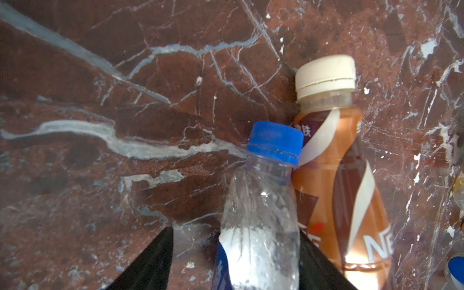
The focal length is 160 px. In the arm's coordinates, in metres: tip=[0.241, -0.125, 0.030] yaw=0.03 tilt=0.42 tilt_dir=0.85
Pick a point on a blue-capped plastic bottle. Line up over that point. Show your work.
Blue-capped plastic bottle: at (258, 247)
Where the gripper would land: (229, 238)
Offset right in the image ≈ 0.006 m
Offset up in the image ≈ 0.010 m (measured in the arm's xy plane; from this camera angle, the point appears below the landing spot)
Image right, in the arm's axes = (cos(yaw), sin(yaw)) = (cos(0.03), sin(0.03)) = (1.000, 0.030)
Image up, in the arm's axes = (-sin(yaw), cos(yaw)) = (-0.030, 1.000)
Move = offset right * image right + offset up * image up = 0.006 * (1.000, 0.030) + 0.010 * (-0.030, 1.000) = (0.006, 0.010) m
New position = tip + move = (0.241, -0.125) + (0.006, 0.010) = (0.247, -0.115) m
Distance to move = sqrt(0.006^2 + 0.010^2) = 0.012 m
Already lined up (within 0.02 m)? 0.012 < 0.02, so yes
